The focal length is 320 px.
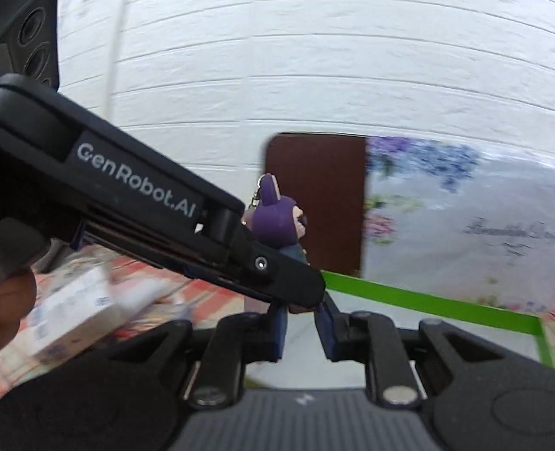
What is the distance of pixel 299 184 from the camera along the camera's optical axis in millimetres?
472

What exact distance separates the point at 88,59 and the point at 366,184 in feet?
2.197

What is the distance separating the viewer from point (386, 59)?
1.355 ft

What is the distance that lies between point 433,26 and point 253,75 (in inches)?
11.74

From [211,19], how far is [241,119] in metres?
0.204

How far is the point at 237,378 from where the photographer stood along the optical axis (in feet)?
0.213

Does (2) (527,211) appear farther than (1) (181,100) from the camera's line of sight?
No

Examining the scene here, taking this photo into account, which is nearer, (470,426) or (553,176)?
(470,426)

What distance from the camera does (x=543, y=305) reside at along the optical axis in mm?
373

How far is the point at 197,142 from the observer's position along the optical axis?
0.530 meters

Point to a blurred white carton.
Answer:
(75, 316)

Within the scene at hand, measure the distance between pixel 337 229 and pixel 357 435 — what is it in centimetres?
42.4

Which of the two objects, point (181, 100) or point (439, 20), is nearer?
point (439, 20)

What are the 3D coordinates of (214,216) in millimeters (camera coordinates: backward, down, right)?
(-91, -3, -18)

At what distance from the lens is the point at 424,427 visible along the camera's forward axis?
0.044m

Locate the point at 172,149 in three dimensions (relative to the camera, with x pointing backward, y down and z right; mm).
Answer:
(-547, -135, -189)

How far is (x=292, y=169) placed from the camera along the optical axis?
473 mm

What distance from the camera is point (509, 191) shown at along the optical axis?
37.2cm
